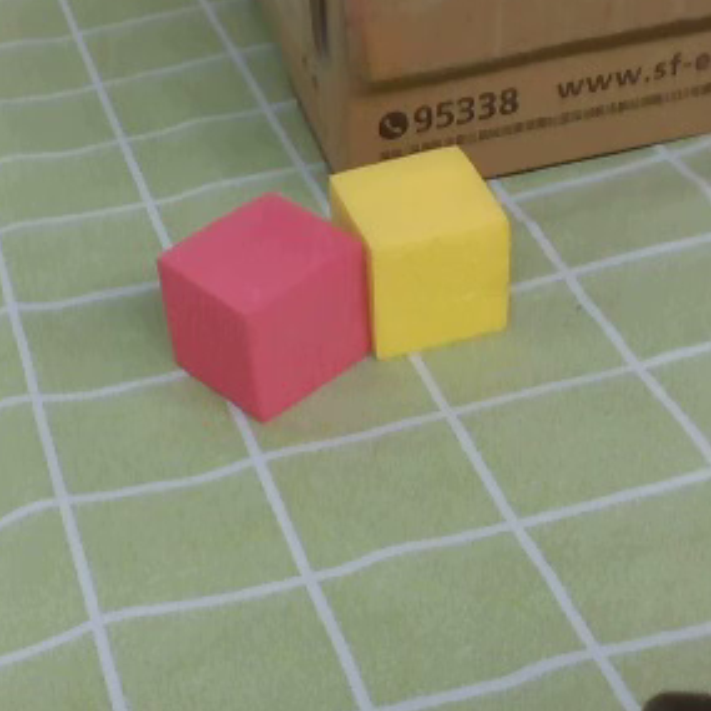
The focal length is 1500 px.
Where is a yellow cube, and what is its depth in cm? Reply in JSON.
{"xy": [430, 225], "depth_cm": 36.5}
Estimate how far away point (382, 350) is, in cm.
38.3
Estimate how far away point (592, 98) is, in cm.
42.1
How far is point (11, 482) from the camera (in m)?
0.368
